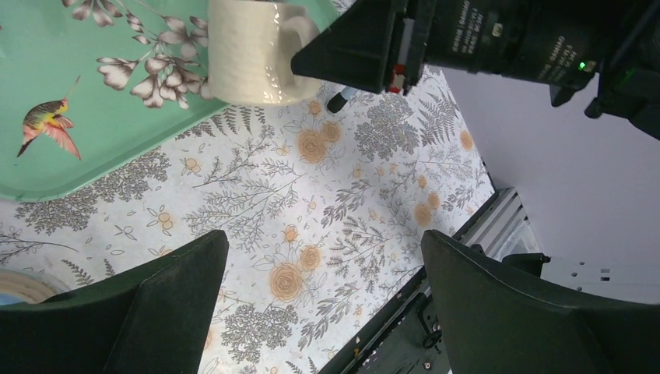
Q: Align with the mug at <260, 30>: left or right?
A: Left
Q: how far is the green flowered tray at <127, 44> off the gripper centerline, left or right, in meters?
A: Left 0.198 meters
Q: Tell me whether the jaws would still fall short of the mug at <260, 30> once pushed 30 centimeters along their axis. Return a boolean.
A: False
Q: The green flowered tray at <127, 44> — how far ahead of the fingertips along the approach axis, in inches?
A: 9.3 inches
